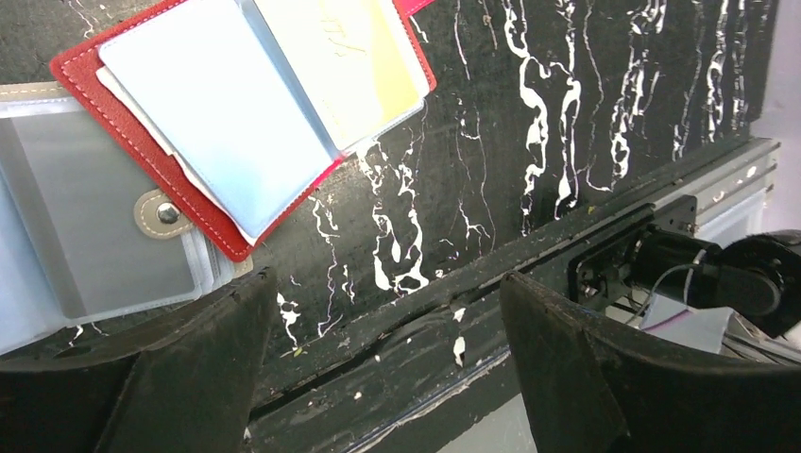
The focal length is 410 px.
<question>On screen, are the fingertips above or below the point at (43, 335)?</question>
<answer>above</answer>
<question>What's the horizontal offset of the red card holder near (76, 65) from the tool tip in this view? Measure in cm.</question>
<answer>11 cm to the left</answer>
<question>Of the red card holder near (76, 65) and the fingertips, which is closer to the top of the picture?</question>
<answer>the red card holder near (76, 65)</answer>
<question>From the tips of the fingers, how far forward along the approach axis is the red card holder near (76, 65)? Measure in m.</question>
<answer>0.05 m</answer>
